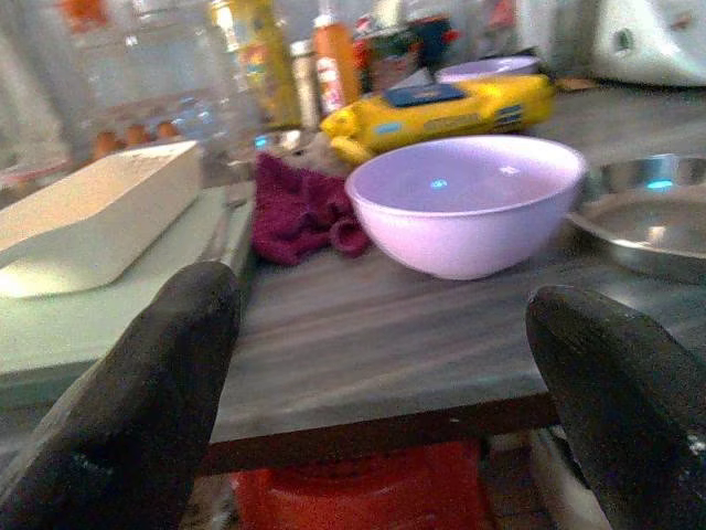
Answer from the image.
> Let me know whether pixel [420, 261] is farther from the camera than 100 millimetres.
Yes
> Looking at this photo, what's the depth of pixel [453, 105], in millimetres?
I'd say 476 millimetres.
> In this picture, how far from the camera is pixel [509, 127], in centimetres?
Approximately 49.0 centimetres.
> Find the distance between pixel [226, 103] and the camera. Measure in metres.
0.702 metres from the camera.
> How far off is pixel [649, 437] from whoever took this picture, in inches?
The depth is 2.4 inches.
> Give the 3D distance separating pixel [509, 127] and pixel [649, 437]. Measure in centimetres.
approx 48.0 centimetres
